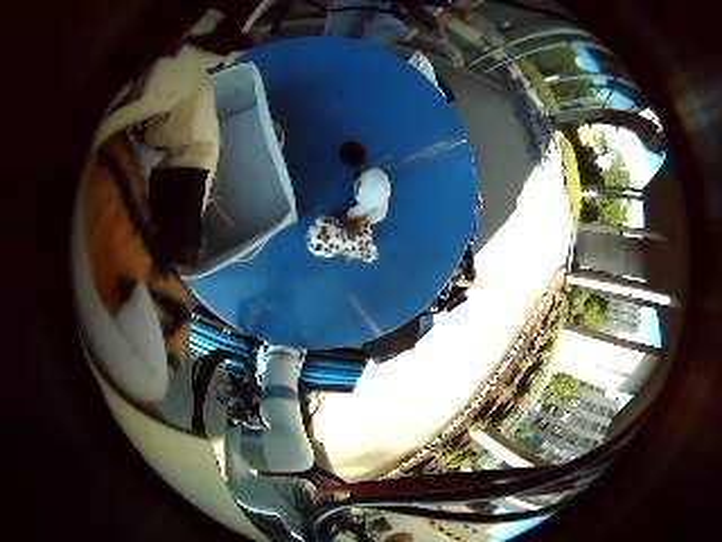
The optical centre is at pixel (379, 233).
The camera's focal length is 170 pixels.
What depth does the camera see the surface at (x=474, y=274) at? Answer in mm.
Depth: 1340 mm.
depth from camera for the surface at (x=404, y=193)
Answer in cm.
It's about 47.9 cm away.
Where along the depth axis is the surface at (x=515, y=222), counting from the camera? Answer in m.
Close to 2.425 m.
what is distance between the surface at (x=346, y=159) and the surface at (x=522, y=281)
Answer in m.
Close to 4.032 m.
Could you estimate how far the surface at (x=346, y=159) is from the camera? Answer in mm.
It's about 394 mm away.
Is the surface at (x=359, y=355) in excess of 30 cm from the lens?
Yes
